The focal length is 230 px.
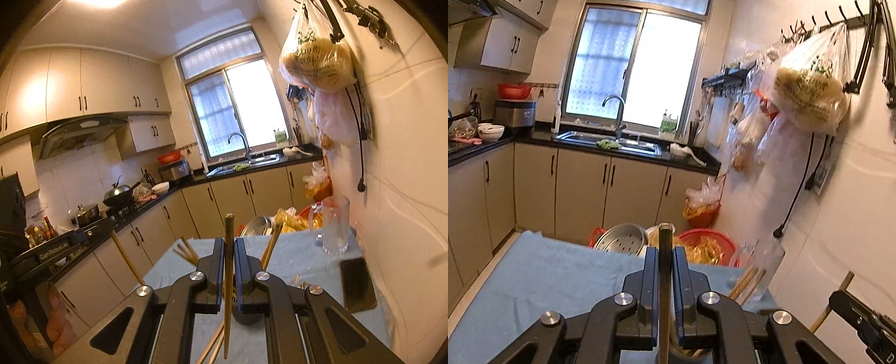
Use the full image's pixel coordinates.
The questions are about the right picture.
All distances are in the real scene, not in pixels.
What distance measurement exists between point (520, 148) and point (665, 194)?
1051 millimetres

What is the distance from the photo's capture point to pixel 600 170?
145.4cm

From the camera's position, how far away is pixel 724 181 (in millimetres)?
1402

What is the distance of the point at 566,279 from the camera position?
1.447 ft

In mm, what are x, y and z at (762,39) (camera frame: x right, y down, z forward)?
(542, -844, 1116)

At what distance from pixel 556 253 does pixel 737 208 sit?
0.898 meters

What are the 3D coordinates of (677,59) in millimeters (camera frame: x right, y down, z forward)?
(62, -1098, 1890)

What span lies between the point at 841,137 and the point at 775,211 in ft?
1.283

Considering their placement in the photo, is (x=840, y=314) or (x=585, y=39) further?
(x=585, y=39)

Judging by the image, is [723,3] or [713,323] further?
[723,3]

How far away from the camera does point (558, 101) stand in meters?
1.675

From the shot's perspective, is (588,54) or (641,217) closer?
(641,217)

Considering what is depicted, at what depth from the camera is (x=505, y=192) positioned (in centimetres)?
130.3

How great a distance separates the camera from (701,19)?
1756 mm

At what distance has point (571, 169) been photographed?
143.0cm

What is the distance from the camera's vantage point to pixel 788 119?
62.0 cm

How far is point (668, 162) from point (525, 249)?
1099 mm
